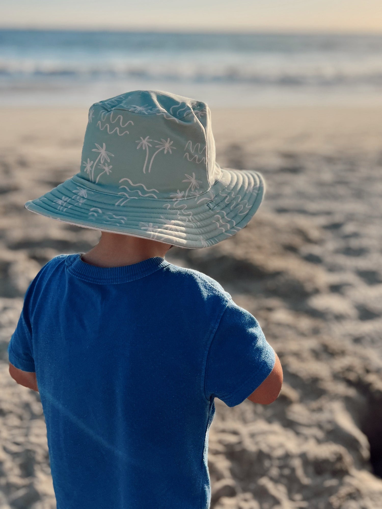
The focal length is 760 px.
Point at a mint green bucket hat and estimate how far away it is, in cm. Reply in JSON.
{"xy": [153, 175], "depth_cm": 98.2}
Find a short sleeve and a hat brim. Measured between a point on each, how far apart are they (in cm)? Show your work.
Short sleeve: pixel (236, 356), depth ~ 94.5 cm
Hat brim: pixel (159, 213), depth ~ 97.8 cm
Gap in the image plane ~ 20.6 cm
Depth gap = 97.8 - 94.5 = 3.3 cm
Total distance = sqrt(gap in the image plane**2 + depth gap**2) = sqrt(20.6**2 + 3.3**2) = 20.9 cm
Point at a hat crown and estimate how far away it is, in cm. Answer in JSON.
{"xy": [149, 146], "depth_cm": 97.0}
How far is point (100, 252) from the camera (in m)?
1.001
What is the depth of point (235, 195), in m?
1.112
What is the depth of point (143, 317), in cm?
94.7
